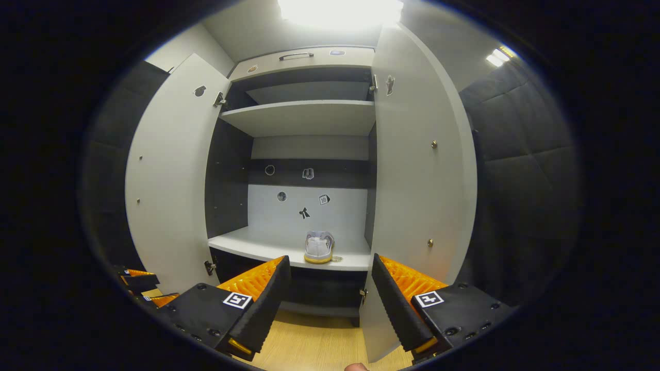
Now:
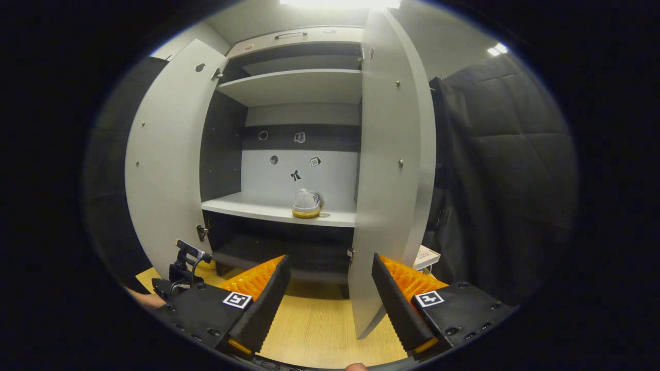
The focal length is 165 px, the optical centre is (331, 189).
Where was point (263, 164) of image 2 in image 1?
[270, 200]
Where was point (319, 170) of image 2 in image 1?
[328, 209]
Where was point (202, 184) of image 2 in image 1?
[208, 221]
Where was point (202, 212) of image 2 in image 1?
[209, 249]
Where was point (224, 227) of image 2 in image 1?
[231, 262]
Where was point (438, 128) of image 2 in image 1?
hidden
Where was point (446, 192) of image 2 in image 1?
hidden
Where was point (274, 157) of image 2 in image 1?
[282, 194]
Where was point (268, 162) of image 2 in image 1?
[276, 198]
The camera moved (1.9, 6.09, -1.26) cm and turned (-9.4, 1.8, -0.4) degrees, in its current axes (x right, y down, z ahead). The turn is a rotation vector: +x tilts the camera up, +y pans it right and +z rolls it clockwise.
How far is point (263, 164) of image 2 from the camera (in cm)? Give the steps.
In image 1: (270, 200)
Lens distortion: small
Corrected for the turn = (270, 200) rotated by (9.4, -1.8, 0.4) degrees = (264, 172)
Parallax in y = 172 - 164 = 8 px, too small to triangulate
Depth by eye: about 64.2 cm
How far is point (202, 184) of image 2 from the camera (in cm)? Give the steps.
In image 1: (208, 221)
Lens distortion: too large to triangulate
Depth by eye: about 40.5 cm
